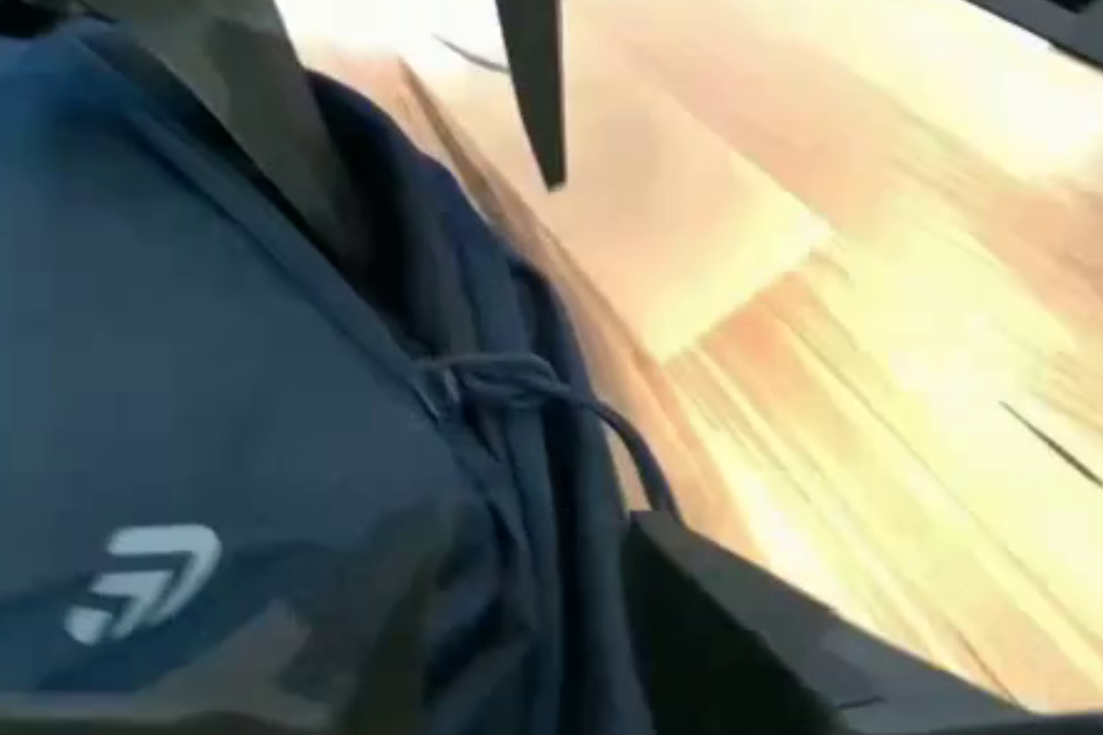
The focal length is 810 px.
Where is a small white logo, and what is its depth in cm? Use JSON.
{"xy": [155, 589], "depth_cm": 15.2}
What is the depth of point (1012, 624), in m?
0.132
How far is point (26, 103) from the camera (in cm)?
21.3
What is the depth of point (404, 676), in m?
0.078
